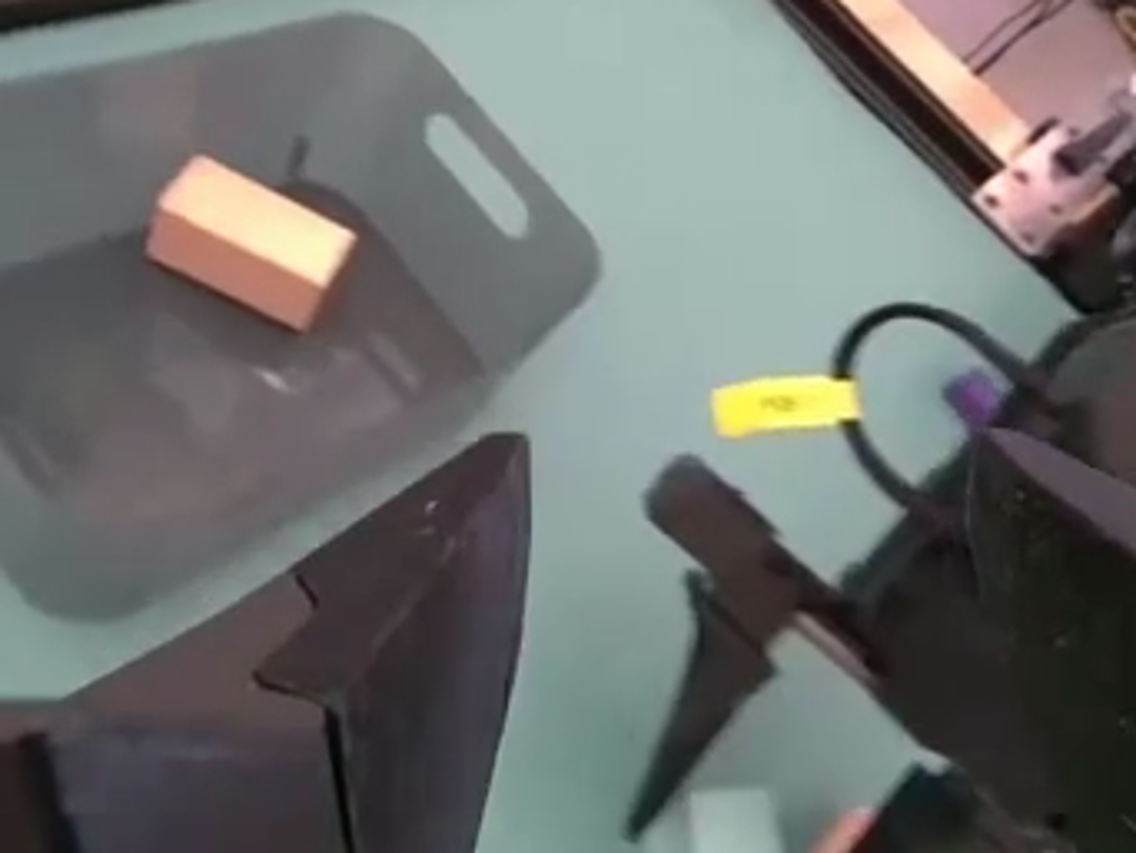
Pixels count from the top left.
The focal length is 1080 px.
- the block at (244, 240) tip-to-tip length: 6.3 centimeters.
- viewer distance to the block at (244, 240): 37.0 centimeters.
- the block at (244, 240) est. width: 4.1 centimeters.
